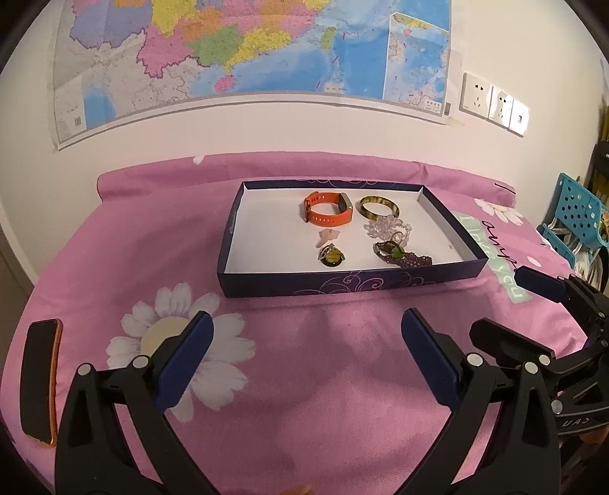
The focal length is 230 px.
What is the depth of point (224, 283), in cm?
19.3
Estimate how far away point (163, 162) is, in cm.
37.6
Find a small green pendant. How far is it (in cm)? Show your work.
Location: (330, 256)
Edge pixels: (322, 248), (339, 264)
Span in the image = √((339 - 322)² + (264 - 248)²) = 23 px
Actual span ≈ 2.5 cm
Distance from the camera = focal length · actual span / span in the image = 230 · 2.5 / 23 = 25.0 cm
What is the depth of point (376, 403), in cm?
13.7
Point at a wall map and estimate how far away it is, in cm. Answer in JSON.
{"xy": [247, 50], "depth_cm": 27.7}
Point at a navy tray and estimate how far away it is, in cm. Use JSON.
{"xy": [342, 284], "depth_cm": 20.8}
